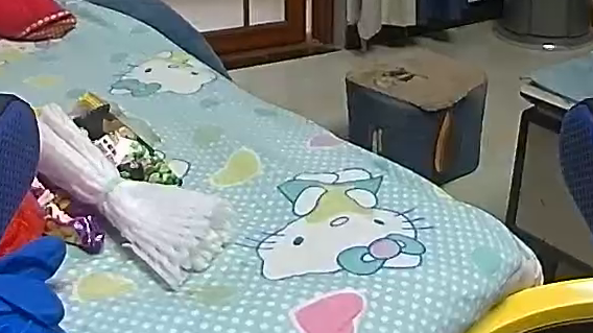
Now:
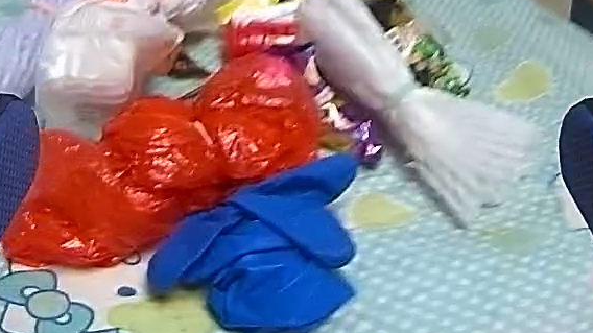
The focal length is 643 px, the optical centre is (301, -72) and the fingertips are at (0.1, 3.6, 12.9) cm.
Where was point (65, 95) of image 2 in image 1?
out of view
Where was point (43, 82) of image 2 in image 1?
out of view
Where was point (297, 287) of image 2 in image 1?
out of view
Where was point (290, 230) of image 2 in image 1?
[11, 297]
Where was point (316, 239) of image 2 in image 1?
[32, 303]
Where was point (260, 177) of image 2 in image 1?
out of view
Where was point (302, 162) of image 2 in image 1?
[20, 246]
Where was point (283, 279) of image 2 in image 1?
out of view
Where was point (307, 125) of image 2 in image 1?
[27, 219]
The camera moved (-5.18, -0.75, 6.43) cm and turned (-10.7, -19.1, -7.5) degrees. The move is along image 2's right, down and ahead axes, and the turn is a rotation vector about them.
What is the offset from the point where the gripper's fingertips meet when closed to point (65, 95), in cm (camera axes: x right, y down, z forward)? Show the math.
Match in image 1: out of view, so can't triangulate
Depth by eye: about 26.5 cm
Right of the camera: about -10.5 cm
Down from the camera: about 7.4 cm
Offset = (right, down, depth) - fingertips = (-10.5, 7.4, 26.5) - (0.1, 3.6, 12.9) = (-10.6, 3.8, 13.6) cm
Between the fingers? no
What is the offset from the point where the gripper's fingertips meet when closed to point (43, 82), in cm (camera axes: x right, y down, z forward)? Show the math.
Match in image 1: out of view, so can't triangulate
Depth by eye: about 26.8 cm
Right of the camera: about -11.7 cm
Down from the camera: about 7.0 cm
Offset = (right, down, depth) - fingertips = (-11.7, 7.0, 26.8) - (0.1, 3.6, 12.9) = (-11.8, 3.4, 13.9) cm
Between the fingers? no
